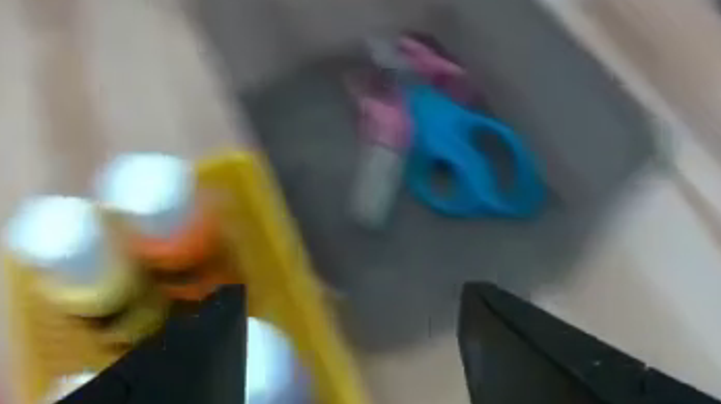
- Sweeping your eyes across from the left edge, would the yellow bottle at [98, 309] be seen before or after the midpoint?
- Before.
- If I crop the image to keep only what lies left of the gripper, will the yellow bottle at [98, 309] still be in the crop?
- Yes.
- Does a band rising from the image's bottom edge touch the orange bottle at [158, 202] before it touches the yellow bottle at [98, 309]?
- No.
